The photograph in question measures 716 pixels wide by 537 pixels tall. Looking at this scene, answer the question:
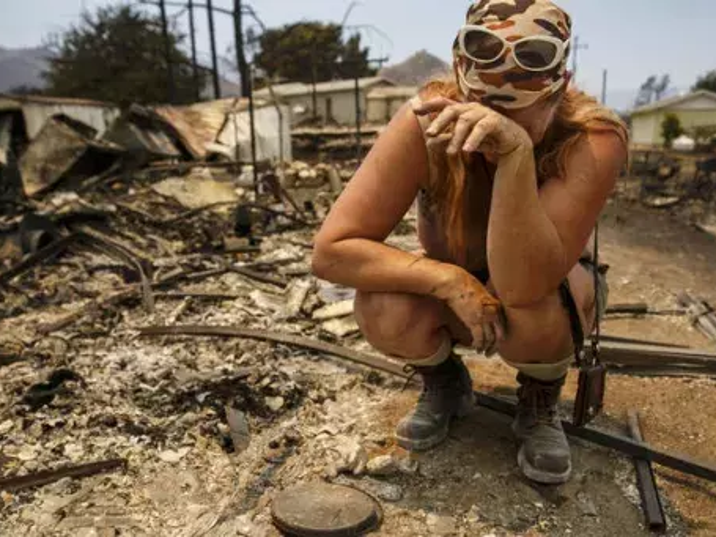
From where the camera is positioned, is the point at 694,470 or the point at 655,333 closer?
the point at 694,470

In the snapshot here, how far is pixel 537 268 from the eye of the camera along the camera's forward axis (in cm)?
193

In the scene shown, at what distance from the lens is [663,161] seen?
66.1ft

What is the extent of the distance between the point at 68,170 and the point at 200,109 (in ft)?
25.7

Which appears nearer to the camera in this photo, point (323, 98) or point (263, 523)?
point (263, 523)

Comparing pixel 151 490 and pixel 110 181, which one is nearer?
pixel 151 490

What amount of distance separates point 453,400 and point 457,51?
5.22 feet

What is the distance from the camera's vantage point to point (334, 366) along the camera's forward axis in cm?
367

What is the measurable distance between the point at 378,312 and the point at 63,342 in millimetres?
2853

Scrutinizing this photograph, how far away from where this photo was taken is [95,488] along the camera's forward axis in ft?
7.99

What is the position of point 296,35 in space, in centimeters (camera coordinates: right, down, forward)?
(-499, -1915, 4706)

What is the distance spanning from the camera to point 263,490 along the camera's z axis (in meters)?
2.36

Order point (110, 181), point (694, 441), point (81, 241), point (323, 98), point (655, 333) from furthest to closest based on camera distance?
point (323, 98) > point (110, 181) > point (81, 241) > point (655, 333) > point (694, 441)

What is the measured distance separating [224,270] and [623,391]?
4.18m

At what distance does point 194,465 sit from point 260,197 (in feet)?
30.3

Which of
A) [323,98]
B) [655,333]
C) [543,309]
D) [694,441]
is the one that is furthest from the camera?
[323,98]

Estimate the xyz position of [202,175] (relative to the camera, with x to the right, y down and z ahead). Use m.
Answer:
(-3.60, -2.16, 13.44)

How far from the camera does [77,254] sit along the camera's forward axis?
6785 mm

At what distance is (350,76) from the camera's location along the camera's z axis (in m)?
45.9

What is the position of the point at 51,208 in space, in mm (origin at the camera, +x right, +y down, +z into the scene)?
(-5098, -997, 9787)

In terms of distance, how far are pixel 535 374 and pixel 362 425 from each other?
950mm

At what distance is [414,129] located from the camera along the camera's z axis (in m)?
2.14

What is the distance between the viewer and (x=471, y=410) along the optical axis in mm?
2879
